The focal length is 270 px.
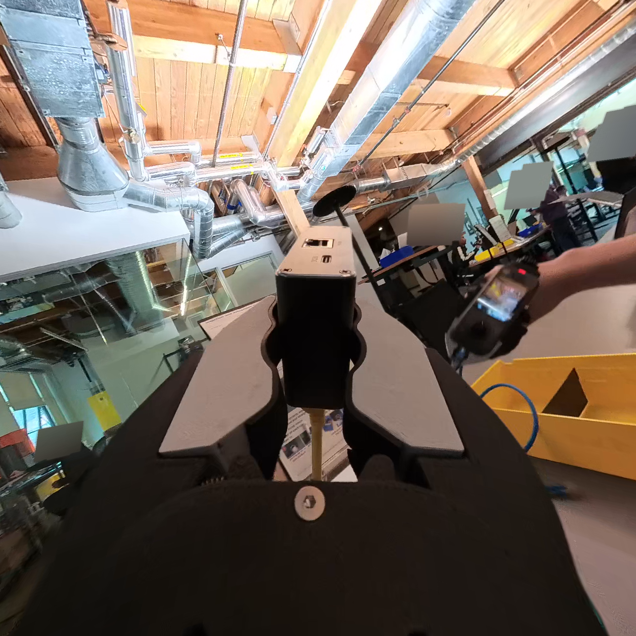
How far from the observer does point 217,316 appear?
2.200 feet

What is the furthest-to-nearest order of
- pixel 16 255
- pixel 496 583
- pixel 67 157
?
1. pixel 16 255
2. pixel 67 157
3. pixel 496 583

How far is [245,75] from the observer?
2.551 m

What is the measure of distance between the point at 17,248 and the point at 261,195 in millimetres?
2532

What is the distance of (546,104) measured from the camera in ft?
15.464

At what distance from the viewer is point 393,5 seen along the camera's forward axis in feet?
8.394

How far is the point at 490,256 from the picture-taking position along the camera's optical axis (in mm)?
3986

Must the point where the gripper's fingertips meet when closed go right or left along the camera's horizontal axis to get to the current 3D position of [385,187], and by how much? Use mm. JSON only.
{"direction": "right", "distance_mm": 1249}

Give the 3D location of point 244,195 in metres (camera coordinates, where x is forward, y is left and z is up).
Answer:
(3.365, 0.921, 1.539)

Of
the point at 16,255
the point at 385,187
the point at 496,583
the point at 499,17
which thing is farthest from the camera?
the point at 385,187

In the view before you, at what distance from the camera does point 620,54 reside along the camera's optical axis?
155.85 inches

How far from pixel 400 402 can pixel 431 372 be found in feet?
0.057

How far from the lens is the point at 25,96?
6.351 ft

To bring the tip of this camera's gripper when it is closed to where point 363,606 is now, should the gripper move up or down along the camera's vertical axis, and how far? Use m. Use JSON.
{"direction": "down", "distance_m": 0.051}

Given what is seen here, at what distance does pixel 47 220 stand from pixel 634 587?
3422mm

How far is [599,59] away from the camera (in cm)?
384.8

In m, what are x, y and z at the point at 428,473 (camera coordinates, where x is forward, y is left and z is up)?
(0.058, -0.024, -0.034)

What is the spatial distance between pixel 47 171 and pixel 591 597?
367.7cm

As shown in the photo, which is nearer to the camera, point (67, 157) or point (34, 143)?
point (67, 157)

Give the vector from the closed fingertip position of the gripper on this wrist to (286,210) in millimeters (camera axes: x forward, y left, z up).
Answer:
(3269, 408, 1362)

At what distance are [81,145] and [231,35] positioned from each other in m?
1.353

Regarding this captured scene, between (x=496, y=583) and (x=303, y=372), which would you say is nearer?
(x=496, y=583)

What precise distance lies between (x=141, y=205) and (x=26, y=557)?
3.741m

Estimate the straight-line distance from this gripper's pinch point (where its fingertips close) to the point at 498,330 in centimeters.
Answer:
23.9

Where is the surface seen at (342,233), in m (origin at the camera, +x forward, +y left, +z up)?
(0.133, -0.012, 0.042)

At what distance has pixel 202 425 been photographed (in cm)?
6.8

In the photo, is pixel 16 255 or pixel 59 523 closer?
pixel 16 255
